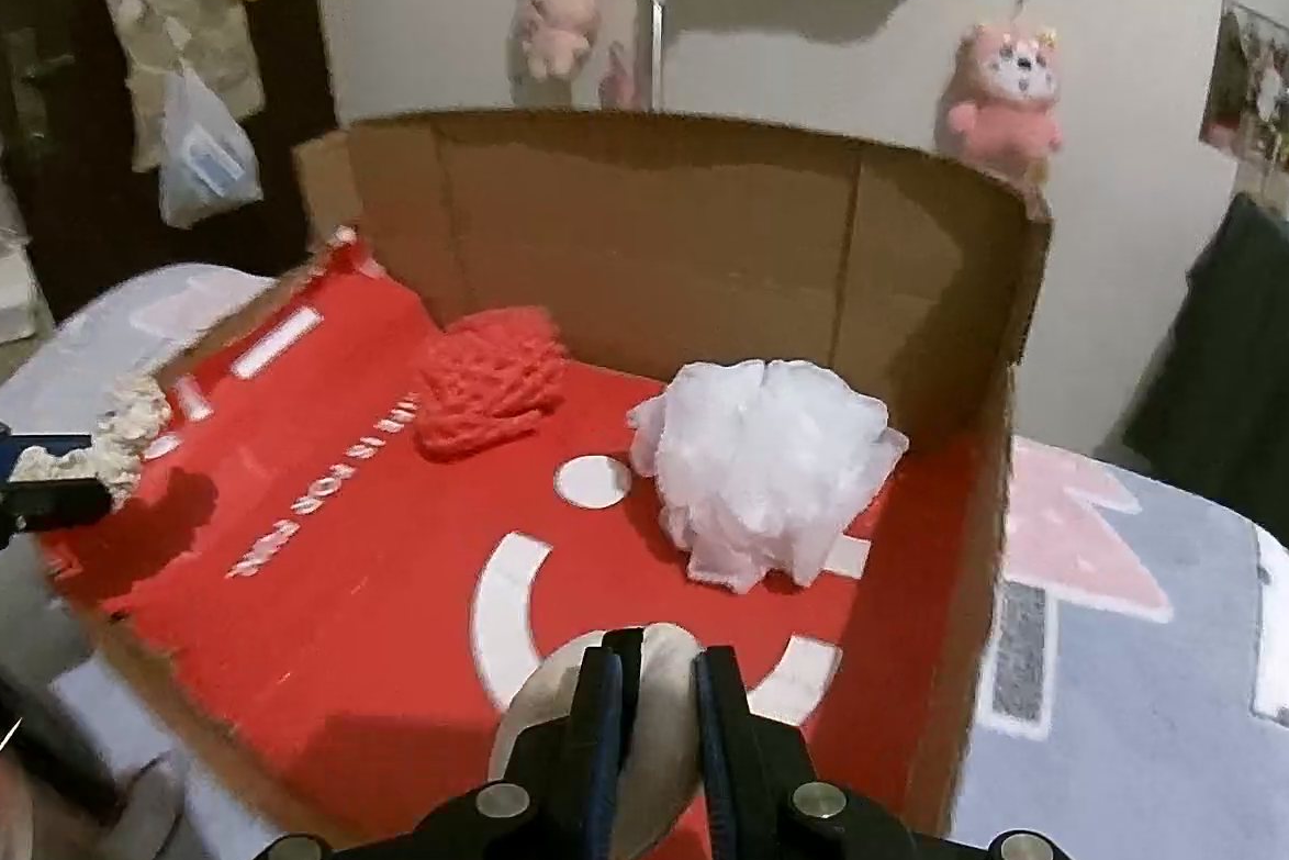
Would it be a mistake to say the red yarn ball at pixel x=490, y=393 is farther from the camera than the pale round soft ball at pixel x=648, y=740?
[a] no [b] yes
[a] no
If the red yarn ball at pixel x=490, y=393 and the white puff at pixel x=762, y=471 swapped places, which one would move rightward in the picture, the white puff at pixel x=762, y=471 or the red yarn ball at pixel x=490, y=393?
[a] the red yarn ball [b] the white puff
[a] the red yarn ball
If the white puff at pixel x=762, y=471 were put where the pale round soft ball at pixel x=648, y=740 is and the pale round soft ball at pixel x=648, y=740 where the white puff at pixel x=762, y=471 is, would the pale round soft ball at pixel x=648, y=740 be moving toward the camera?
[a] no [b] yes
[a] no
